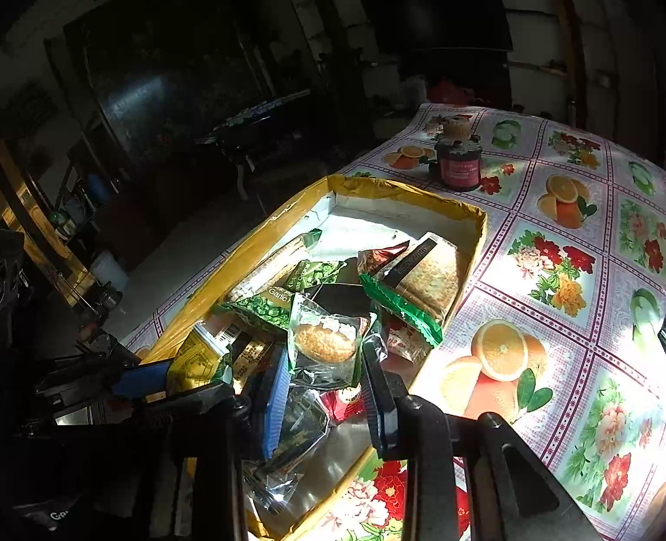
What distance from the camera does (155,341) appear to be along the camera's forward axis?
0.806 ft

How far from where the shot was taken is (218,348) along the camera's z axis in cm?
11.7

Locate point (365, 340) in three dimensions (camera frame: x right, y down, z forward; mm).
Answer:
(15, 30, 115)

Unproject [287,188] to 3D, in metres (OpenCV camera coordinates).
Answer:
(-0.285, -0.518, 1.629)

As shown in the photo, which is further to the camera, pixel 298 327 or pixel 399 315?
pixel 399 315

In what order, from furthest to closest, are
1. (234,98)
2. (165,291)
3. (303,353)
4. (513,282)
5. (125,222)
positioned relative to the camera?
(234,98) → (125,222) → (165,291) → (513,282) → (303,353)

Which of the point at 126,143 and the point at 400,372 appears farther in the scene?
the point at 126,143

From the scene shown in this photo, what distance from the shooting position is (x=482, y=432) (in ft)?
0.191

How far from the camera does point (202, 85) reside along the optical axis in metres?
2.153

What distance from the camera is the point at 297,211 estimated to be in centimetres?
28.0

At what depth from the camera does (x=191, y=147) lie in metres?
2.329

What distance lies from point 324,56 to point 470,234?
9.612 feet

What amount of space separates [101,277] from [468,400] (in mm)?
2808

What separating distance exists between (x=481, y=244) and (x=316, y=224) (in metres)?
0.181

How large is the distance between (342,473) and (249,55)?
3571 millimetres

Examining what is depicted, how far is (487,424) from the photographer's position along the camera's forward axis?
61 millimetres

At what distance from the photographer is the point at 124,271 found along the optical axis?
2.110m

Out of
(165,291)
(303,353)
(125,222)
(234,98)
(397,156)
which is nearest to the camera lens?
(303,353)

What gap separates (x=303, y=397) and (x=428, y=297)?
0.095m

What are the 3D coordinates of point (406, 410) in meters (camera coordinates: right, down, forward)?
(0.023, 0.042, 0.072)

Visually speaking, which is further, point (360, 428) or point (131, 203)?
point (131, 203)

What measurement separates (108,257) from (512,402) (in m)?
2.839

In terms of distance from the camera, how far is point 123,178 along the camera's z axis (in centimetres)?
190.1
